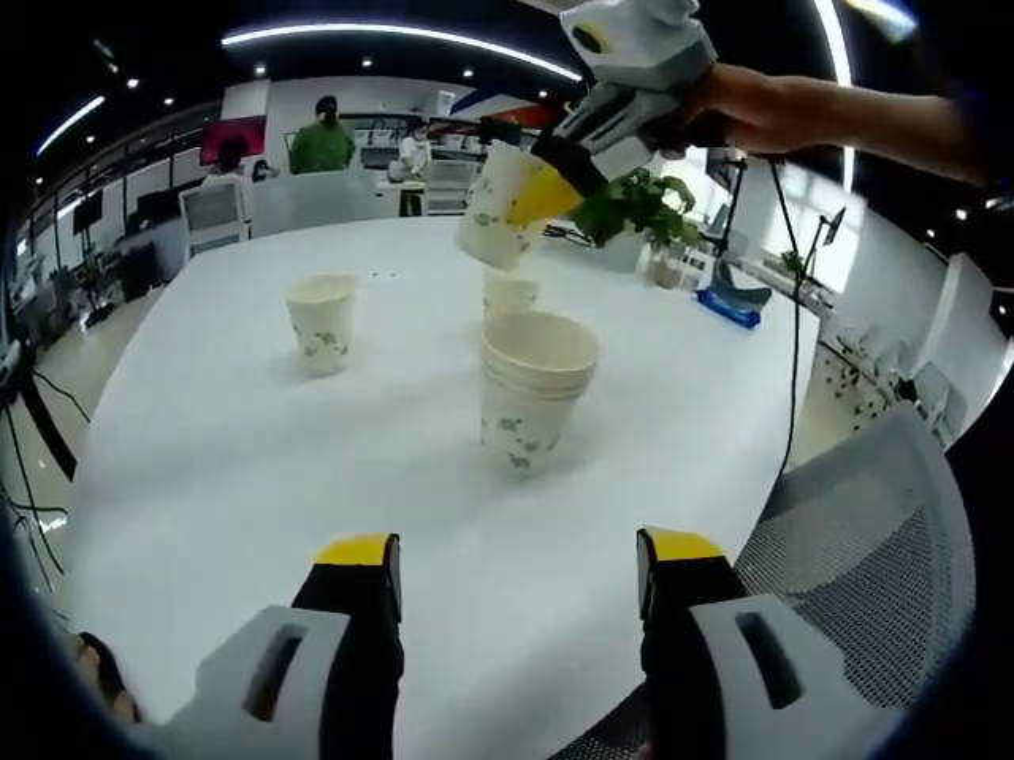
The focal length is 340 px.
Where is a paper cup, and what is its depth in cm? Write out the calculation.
Pixel: (541, 357)
Edge pixels: (537, 471), (542, 313)
Size in pixels = √((542 − 537)² + (471 − 313)²) = 158 px
Real size ≈ 11.3 cm
Depth = focal length × real size ÷ size in pixels = 340 × 11.3 ÷ 158 = 24.3 cm
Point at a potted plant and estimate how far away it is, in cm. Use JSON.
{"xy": [628, 212], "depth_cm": 70.6}
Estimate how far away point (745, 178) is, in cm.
368.2
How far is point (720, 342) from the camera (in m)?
0.536
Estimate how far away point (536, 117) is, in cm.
478.2
